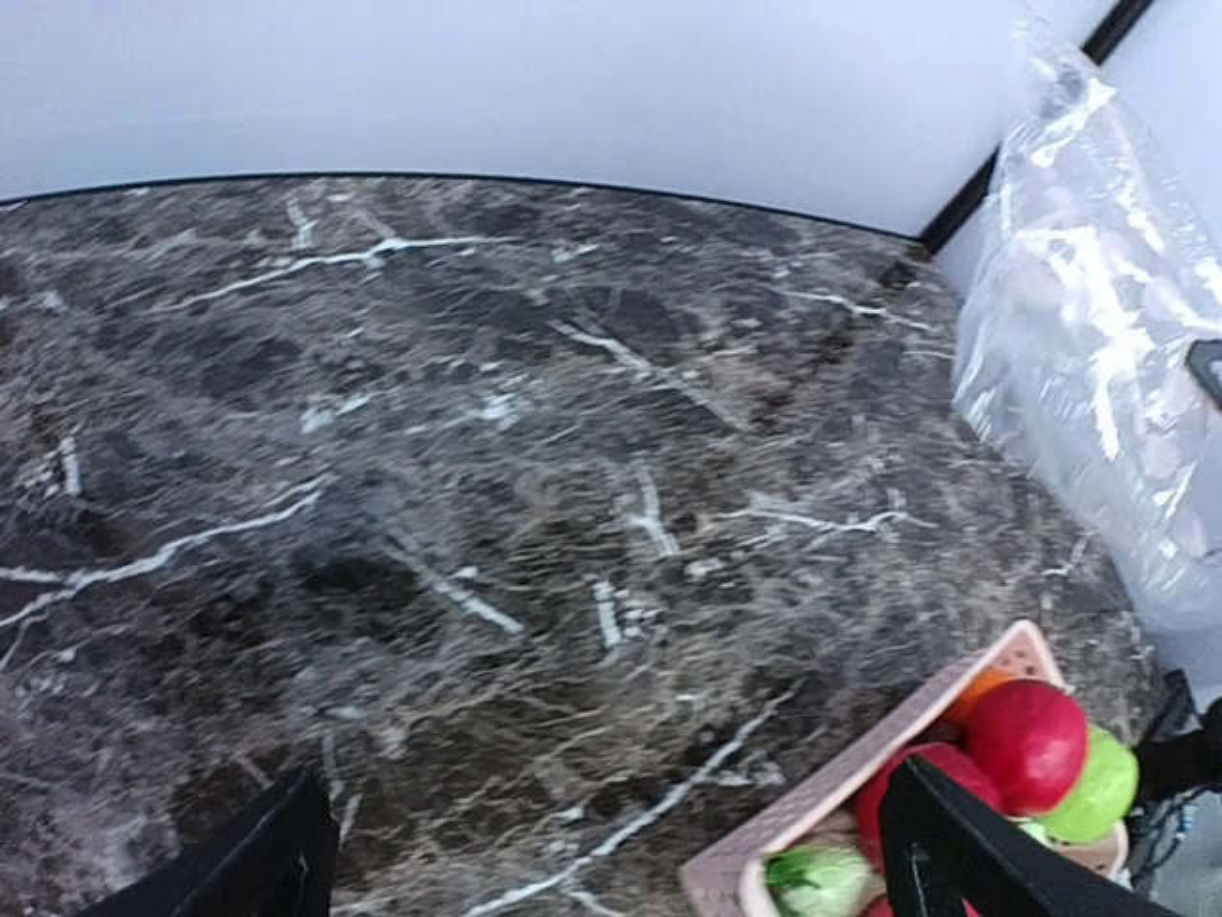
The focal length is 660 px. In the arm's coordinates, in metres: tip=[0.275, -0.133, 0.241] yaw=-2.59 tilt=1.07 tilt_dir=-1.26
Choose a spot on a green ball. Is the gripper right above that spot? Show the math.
Green ball: at (1096, 803)
Going straight down, the gripper lands at: (416, 834)
Offset right in the picture ≈ 0.363 m
Offset up in the picture ≈ -0.023 m (measured parallel to the ground, though from here the point appears above the landing spot)
Picture right, in the arm's axes = (cos(yaw), sin(yaw)) = (cos(-2.59), sin(-2.59)) = (-0.852, -0.524)
Picture up, in the arm's axes = (-sin(yaw), cos(yaw)) = (0.524, -0.852)
Move = offset right × picture right + offset up × picture up = 0.363 × (-0.852, -0.524) + (-0.023) × (0.524, -0.852) = (-0.321, -0.171) m
Goal = tip + move = (0.275, -0.133) + (-0.321, -0.171) = (-0.046, -0.304) m
Distance to move = √((-0.321)² + (-0.171)²) = 0.364 m
Lined up (within 0.02 m)? 0.364 ≥ 0.02, so no
